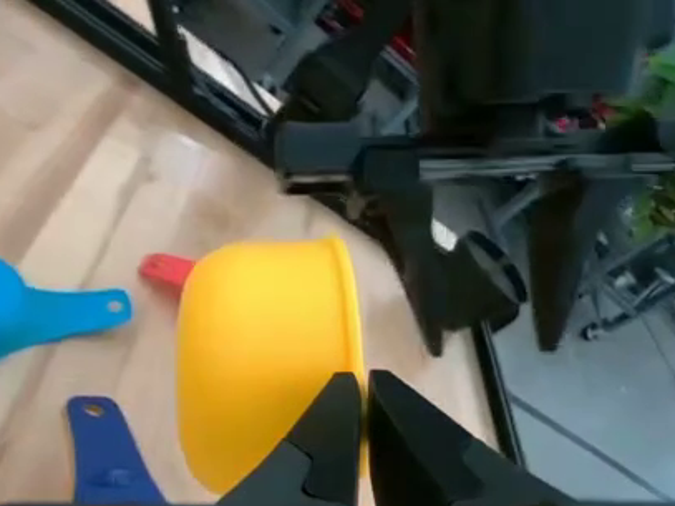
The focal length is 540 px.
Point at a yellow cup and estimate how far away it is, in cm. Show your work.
Pixel: (264, 359)
Edge pixels: (175, 371), (363, 359)
Size in pixels = √((363 - 175)² + (371 - 359)²) = 188 px
True size ≈ 4.1 cm
Distance from the camera = focal length × true size / size in pixels = 540 × 4.1 / 188 = 11.8 cm
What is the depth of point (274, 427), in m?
0.111
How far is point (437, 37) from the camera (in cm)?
20.9
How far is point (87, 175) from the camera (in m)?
0.455
